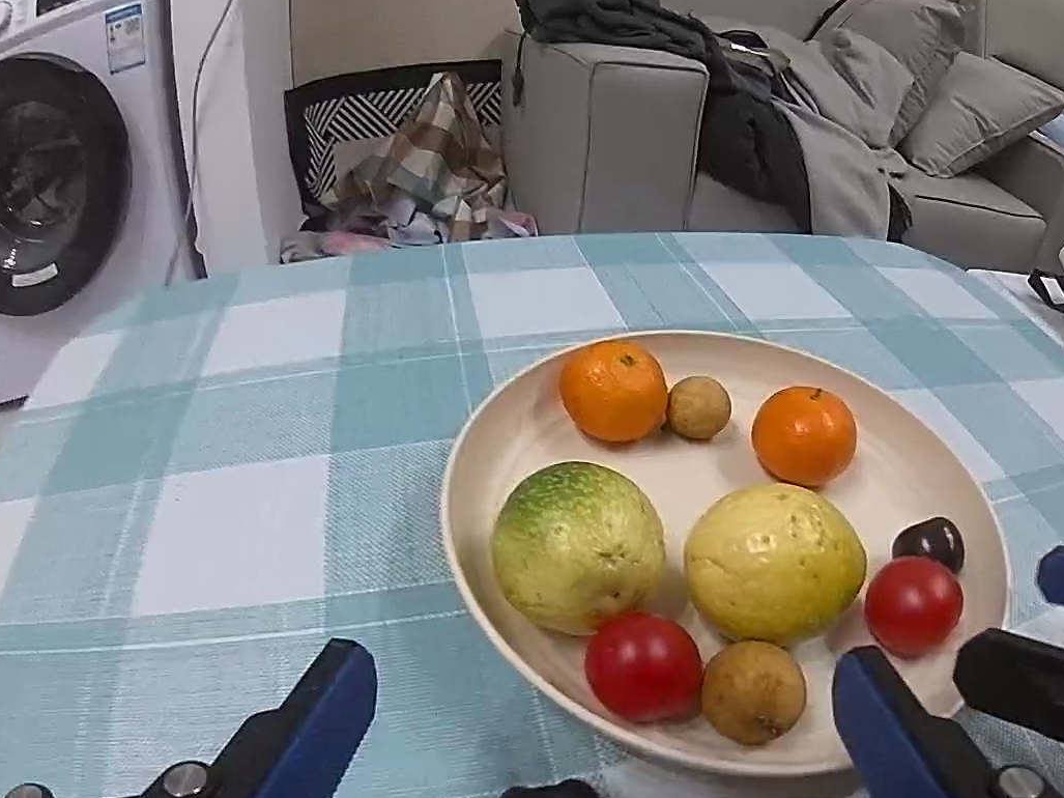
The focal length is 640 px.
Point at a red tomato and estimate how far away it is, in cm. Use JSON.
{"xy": [644, 665], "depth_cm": 14.8}
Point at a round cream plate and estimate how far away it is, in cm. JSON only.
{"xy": [508, 435], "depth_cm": 23.4}
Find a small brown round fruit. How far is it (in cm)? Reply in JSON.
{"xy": [753, 691], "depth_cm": 14.8}
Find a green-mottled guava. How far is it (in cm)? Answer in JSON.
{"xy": [577, 546], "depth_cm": 15.4}
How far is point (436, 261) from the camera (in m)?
0.374
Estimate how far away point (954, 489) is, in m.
0.223
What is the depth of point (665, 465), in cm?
24.4
